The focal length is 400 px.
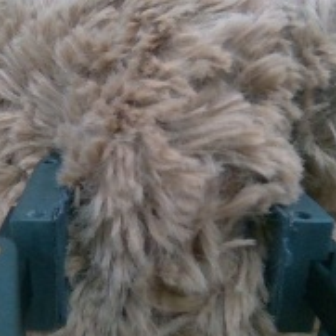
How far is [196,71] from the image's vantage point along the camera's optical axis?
0.251 ft

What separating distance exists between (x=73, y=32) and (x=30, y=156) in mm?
28

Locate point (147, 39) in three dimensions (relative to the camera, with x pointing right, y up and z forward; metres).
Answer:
(-0.004, 0.025, 0.078)

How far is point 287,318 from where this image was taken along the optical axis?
0.08m

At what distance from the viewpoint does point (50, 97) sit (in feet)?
0.27

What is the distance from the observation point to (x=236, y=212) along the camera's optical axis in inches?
2.96

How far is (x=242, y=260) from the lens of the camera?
77 millimetres

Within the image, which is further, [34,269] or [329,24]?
[329,24]

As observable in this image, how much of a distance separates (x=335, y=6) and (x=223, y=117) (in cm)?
4.0

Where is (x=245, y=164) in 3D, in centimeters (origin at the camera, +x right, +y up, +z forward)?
(1.4, 0.1, 7.4)

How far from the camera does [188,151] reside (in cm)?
7.4

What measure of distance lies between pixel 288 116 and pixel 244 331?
0.04 metres

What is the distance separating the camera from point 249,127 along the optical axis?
0.245ft

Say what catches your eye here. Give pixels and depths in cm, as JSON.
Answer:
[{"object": "bear", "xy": [143, 79], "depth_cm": 7.6}]

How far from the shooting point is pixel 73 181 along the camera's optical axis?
7.5cm
